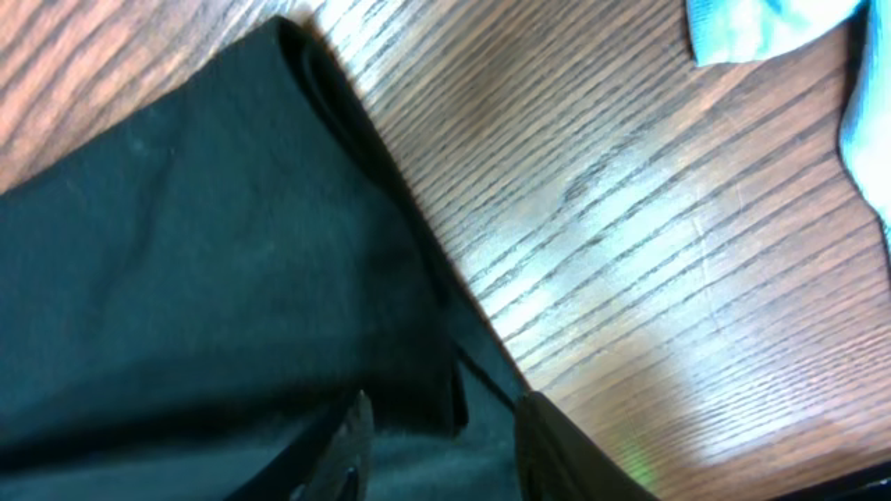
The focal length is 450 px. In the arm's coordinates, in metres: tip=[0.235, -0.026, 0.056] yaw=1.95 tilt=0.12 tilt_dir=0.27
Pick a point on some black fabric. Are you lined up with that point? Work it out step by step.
Black fabric: pixel (230, 290)
Going straight down, the gripper lands at: (445, 249)
Error right in the picture ≈ -0.073 m
Error up in the picture ≈ -0.014 m
Picture right, in the arm's axes = (cos(yaw), sin(yaw)) = (cos(1.95), sin(1.95)) = (-0.370, 0.929)
Picture up, in the arm's axes = (-sin(yaw), cos(yaw)) = (-0.929, -0.370)
Move = error right × picture right + error up × picture up = -0.073 × (-0.370, 0.929) + (-0.014) × (-0.929, -0.370) = (0.040, -0.063) m
Goal = tip + move = (0.235, -0.026) + (0.040, -0.063) = (0.275, -0.089) m
Length of the move = √(0.040² + (-0.063)²) = 0.075 m
Lined up (within 0.02 m)? 0.075 ≥ 0.02, so no
